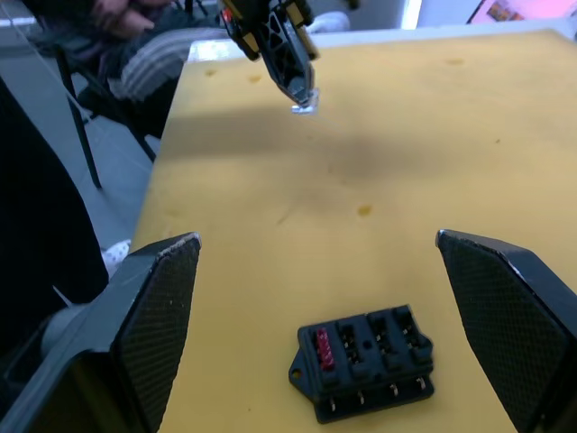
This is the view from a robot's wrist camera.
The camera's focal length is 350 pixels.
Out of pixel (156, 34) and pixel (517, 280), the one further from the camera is pixel (156, 34).
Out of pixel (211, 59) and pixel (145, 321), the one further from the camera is pixel (211, 59).
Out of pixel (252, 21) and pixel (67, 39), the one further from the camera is pixel (67, 39).
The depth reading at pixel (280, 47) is 268 millimeters.
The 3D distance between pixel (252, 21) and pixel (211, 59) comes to 226 millimeters.
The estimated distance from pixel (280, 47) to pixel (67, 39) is 1002 millimeters.
